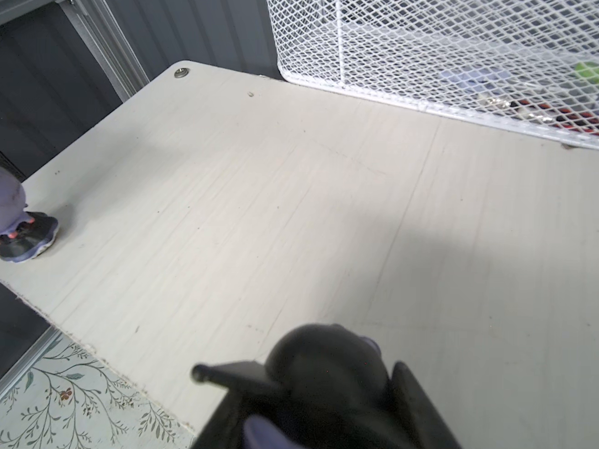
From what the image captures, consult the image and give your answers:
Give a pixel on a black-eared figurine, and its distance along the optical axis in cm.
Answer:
(322, 363), 7.9 cm

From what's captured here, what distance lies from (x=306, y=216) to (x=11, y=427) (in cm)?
58.9

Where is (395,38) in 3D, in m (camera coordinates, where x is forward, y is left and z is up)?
(0.173, -0.058, 0.105)

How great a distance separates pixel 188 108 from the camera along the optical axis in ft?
0.79

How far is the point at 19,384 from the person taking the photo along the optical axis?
525 millimetres

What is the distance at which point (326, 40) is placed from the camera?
0.645 feet

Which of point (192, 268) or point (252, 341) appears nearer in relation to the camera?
point (252, 341)

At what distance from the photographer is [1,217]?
0.16 metres

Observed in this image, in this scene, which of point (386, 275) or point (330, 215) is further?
point (330, 215)

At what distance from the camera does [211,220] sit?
176 mm

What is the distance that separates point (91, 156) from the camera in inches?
8.88

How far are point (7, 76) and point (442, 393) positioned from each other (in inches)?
24.52

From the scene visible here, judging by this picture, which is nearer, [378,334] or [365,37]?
[378,334]

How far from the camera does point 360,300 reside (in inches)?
5.37

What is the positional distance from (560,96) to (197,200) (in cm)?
22.4

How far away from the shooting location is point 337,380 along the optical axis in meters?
0.08

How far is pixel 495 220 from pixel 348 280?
0.08 metres

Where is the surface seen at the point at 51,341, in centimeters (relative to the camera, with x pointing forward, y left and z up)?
(57.3, 41.3, -18.2)
